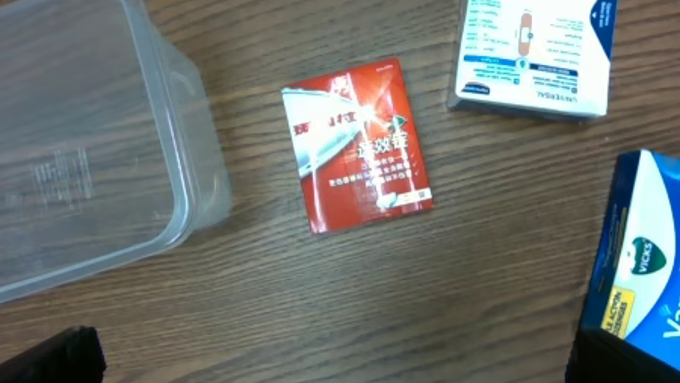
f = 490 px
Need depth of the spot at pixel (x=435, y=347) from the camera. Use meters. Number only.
0.298
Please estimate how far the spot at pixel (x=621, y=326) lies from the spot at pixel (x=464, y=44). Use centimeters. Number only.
16.9
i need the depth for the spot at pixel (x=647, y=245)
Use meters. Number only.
0.260
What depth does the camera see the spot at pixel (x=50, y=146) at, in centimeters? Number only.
32.6
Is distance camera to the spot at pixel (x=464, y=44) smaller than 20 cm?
no
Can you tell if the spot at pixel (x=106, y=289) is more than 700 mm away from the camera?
no
